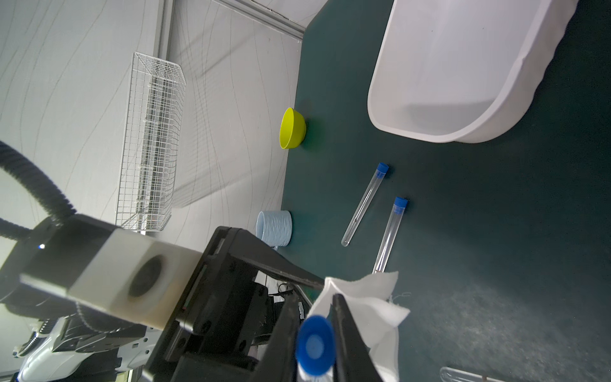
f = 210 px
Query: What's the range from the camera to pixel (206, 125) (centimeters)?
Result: 65.1 cm, roughly.
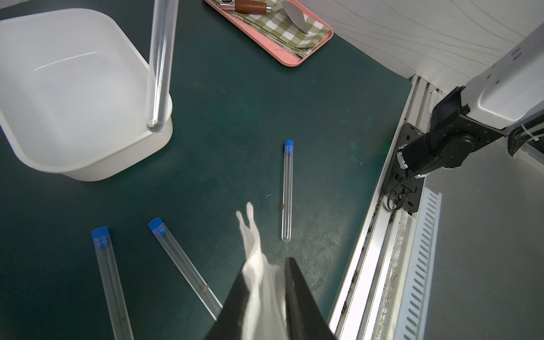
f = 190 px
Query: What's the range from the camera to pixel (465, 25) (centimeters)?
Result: 43.7 cm, roughly.
